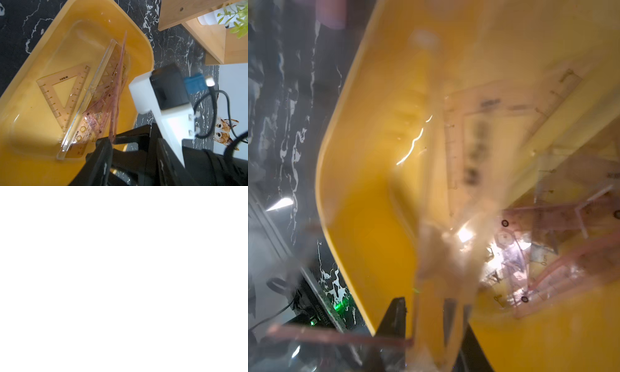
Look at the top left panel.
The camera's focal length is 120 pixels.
* **the rulers at x=87, y=100 horizontal offset from tool tip:** left by 8 centimeters
* **measured fingertip distance to the set square at x=64, y=92:** 15 centimeters
* **viewer distance to the rulers at x=87, y=100:** 21 centimeters
